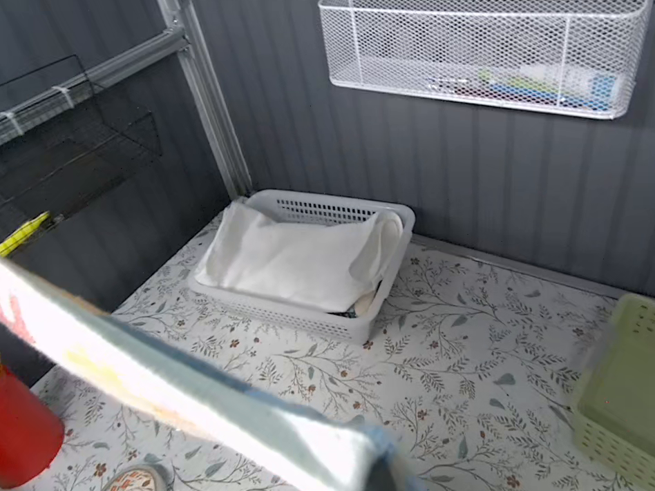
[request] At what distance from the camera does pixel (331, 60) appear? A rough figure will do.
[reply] 26 inches
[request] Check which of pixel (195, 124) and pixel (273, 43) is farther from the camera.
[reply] Pixel (195, 124)
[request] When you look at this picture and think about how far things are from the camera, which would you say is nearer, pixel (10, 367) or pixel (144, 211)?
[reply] Pixel (10, 367)
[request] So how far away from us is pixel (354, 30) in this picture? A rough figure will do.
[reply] 24 inches
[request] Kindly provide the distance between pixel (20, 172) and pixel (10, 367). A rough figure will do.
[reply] 13 inches
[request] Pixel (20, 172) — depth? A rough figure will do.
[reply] 31 inches
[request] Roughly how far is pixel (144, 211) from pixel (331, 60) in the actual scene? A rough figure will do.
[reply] 22 inches
